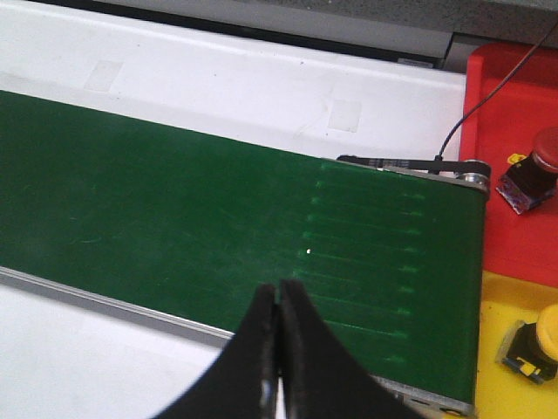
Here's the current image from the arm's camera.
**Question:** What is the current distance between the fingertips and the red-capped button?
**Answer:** 30.3 cm.

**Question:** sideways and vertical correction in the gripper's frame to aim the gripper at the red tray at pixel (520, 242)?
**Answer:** Right 20.4 cm / down 9.3 cm.

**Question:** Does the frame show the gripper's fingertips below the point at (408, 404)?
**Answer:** No.

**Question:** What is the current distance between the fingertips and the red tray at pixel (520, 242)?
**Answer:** 32.7 cm.

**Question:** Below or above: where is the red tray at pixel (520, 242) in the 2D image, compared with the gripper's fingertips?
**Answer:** Above.

